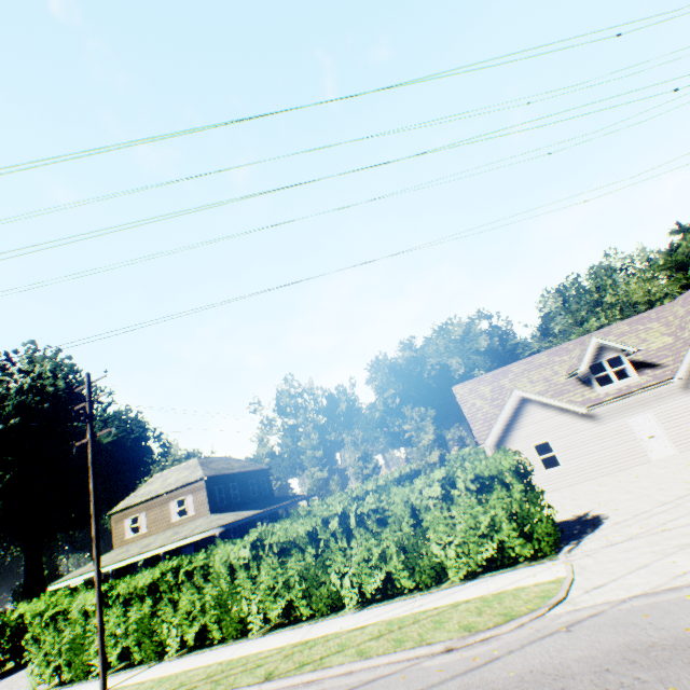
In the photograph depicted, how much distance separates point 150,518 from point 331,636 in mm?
26217

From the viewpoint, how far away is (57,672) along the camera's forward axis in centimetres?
1483

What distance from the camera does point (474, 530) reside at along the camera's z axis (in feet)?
34.6

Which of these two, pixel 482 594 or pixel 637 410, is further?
pixel 637 410

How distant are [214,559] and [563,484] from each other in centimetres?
1763

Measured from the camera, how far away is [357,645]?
8820 mm

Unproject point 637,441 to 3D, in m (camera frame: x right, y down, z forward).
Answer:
(15.30, 5.04, 18.03)

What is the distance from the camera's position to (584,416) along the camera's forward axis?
1906 cm

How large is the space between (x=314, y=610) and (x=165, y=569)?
6272 mm

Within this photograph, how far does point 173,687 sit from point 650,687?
12.0 meters

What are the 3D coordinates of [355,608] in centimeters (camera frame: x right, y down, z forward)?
(35, 894, 1170)

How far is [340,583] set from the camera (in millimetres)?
12070

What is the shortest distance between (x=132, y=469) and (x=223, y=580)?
4824 cm

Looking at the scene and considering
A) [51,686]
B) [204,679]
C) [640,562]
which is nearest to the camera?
[640,562]

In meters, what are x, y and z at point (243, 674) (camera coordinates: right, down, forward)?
(-2.79, 9.01, 9.44)

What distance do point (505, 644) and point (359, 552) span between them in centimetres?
552

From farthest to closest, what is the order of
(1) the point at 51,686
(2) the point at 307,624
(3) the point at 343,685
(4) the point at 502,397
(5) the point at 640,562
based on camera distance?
(4) the point at 502,397
(1) the point at 51,686
(2) the point at 307,624
(5) the point at 640,562
(3) the point at 343,685

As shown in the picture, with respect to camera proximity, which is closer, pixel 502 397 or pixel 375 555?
pixel 375 555

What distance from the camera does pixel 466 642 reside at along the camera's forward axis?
291 inches

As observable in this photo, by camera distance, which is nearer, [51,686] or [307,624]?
[307,624]

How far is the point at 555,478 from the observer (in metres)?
18.8

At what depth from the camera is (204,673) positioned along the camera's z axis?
10430 mm

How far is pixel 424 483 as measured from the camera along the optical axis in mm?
11617
